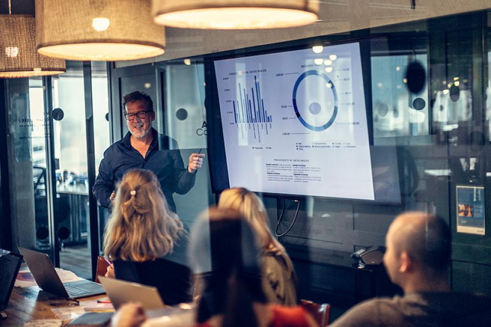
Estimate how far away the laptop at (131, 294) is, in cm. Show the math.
Endpoints: (105, 293), (164, 304)
Real size ≈ 20.0 cm
Size in pixels = √((164 − 105)² + (304 − 293)²) = 60 px
Focal length ≈ 610 px
Distance = focal length × real size ÷ size in pixels = 610 × 20.0 ÷ 60 = 203.3 cm
